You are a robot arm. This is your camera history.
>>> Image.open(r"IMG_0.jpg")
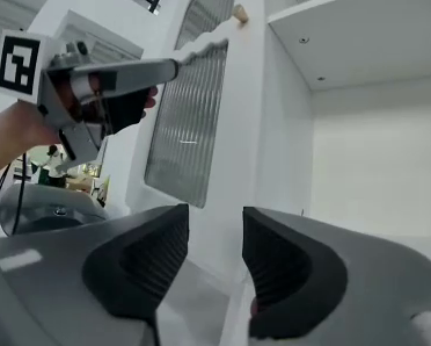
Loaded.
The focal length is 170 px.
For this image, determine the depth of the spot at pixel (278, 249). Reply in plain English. About 0.08 m from the camera.
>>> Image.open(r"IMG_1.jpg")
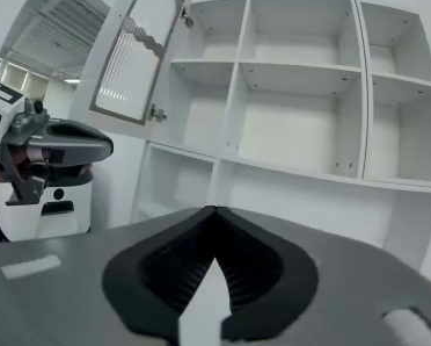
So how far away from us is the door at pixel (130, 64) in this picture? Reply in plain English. Roughly 0.42 m from the viewpoint.
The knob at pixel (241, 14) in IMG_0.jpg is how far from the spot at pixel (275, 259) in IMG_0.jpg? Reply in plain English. About 0.27 m apart.
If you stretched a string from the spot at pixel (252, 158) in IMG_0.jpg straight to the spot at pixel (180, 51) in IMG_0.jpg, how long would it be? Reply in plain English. approx 0.27 m
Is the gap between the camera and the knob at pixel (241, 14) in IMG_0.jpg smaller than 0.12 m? No
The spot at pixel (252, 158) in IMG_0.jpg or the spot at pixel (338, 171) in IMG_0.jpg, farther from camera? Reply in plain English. The spot at pixel (338, 171) in IMG_0.jpg, it's more distant.
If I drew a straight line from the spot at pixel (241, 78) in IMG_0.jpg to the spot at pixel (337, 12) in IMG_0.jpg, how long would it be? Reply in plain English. About 0.16 m.
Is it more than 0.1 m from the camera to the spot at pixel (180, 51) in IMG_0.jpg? Yes
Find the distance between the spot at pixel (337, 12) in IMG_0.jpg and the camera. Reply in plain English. 0.13 m.
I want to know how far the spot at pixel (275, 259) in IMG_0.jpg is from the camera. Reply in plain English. Maybe 0.09 m.
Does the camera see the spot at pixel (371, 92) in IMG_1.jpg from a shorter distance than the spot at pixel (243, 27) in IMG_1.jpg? Yes
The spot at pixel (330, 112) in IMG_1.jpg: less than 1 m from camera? Yes
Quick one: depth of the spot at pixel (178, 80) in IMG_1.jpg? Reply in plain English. That's 0.64 m.
